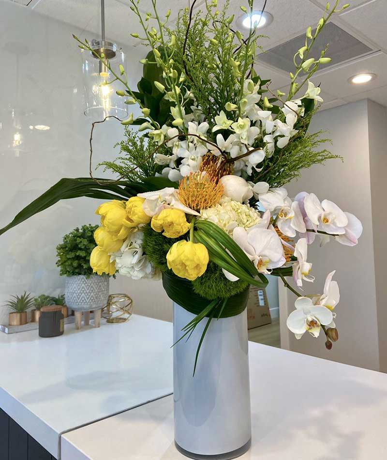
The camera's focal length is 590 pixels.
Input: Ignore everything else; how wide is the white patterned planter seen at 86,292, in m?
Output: 0.15
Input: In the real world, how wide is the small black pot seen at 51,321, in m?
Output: 0.08
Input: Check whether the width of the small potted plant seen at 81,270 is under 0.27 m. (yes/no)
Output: Yes.
